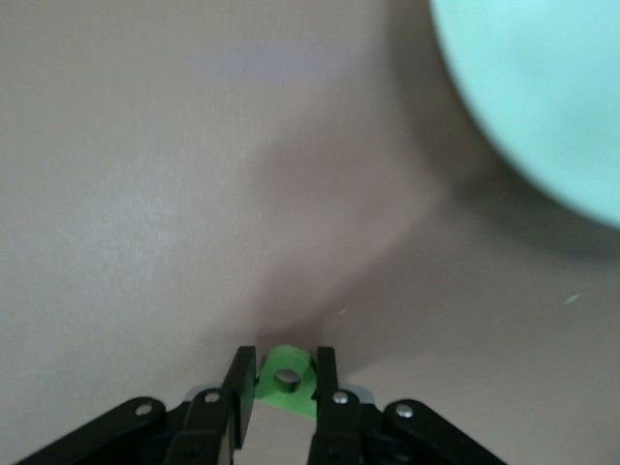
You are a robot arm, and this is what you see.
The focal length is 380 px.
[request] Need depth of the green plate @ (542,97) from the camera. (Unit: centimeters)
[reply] about 14.1 centimeters
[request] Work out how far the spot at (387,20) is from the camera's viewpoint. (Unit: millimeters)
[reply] about 143 millimeters
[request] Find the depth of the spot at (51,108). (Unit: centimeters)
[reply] about 15.2 centimeters
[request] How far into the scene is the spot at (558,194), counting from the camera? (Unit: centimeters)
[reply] about 13.1 centimeters
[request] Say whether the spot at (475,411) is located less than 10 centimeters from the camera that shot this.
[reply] no
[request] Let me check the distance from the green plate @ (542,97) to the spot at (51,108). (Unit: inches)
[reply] about 7.6 inches
